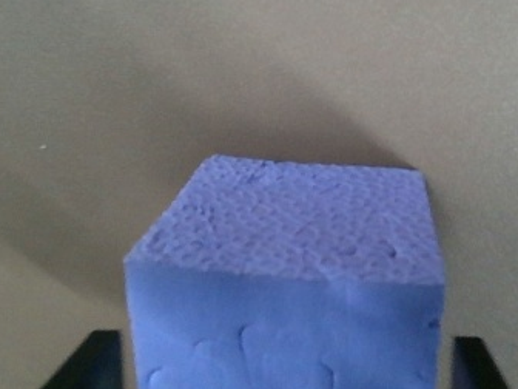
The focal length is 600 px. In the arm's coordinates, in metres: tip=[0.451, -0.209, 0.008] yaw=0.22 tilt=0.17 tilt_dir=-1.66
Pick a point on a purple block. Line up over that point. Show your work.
Purple block: at (284, 286)
Going straight down, the gripper lands at: (288, 368)
Gap right in the picture ≈ 0.007 m
Gap up in the picture ≈ 0.049 m
Picture right, in the arm's axes = (cos(yaw), sin(yaw)) = (cos(0.22), sin(0.22)) = (0.976, 0.218)
Picture up, in the arm's axes = (-sin(yaw), cos(yaw)) = (-0.218, 0.976)
Move = gap right · picture right + gap up · picture up = 0.007 · (0.976, 0.218) + 0.049 · (-0.218, 0.976) = (-0.004, 0.049) m
Goal = tip + move = (0.451, -0.209) + (-0.004, 0.049) = (0.447, -0.160) m
Length of the move = √((-0.004)² + 0.049²) = 0.049 m
Lined up before the move (within 0.02 m)? 0.049 ≥ 0.02, so no
